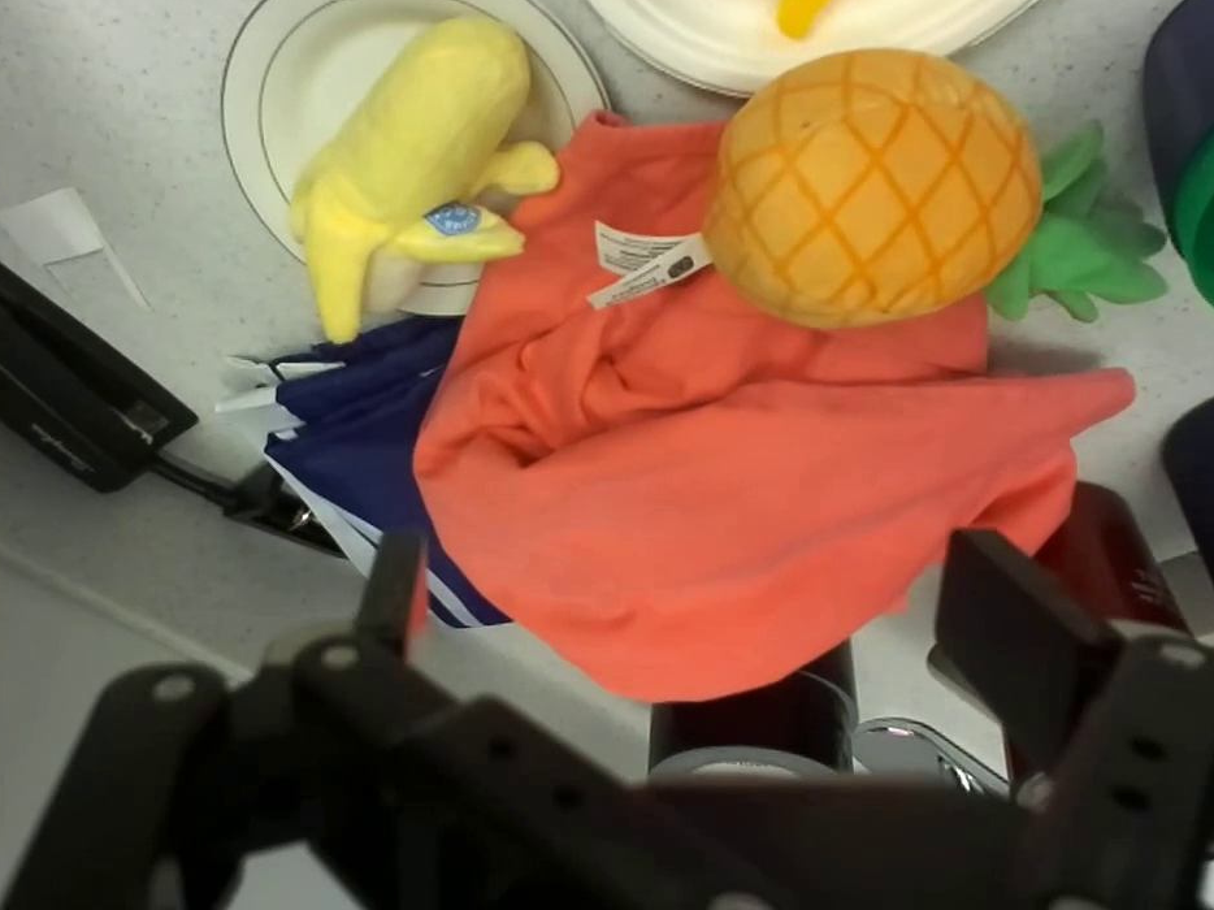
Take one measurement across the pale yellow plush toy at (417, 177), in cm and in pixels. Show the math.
Actual size ≈ 7.2 cm
Edge pixels: (370, 88), (464, 264)
Size in pixels = sqrt((464 - 370)^2 + (264 - 88)^2) = 200 px
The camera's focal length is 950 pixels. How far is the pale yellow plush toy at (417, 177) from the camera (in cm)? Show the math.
Distance = focal length * actual size / size in pixels = 950 * 7.2 / 200 = 34.2 cm
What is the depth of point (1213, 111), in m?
0.253
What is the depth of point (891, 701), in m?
0.629
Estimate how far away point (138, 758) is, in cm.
9.5
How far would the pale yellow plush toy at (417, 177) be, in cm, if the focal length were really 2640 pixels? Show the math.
Distance = focal length * actual size / size in pixels = 2640 * 7.2 / 200 = 95.0 cm
